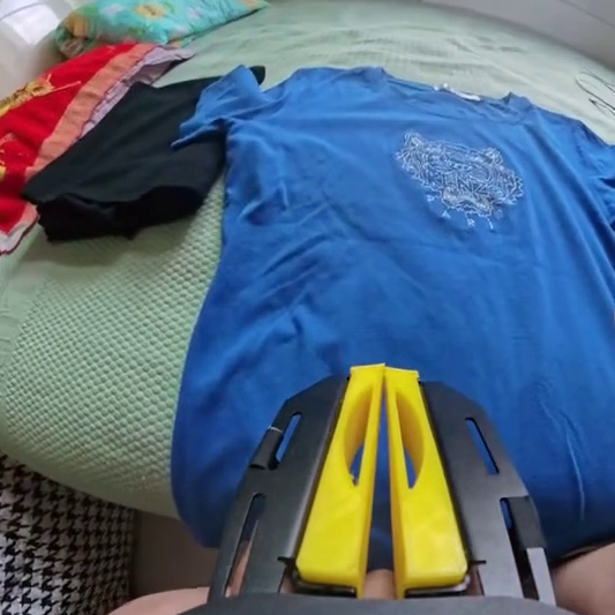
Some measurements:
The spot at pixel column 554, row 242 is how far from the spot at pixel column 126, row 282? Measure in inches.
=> 18.3
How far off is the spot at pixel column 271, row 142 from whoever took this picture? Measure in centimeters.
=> 36.4
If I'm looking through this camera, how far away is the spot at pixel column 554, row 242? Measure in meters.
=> 0.294
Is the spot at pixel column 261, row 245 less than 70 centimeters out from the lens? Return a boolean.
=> True
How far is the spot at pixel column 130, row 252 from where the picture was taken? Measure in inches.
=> 13.9
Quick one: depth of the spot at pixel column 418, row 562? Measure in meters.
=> 0.050
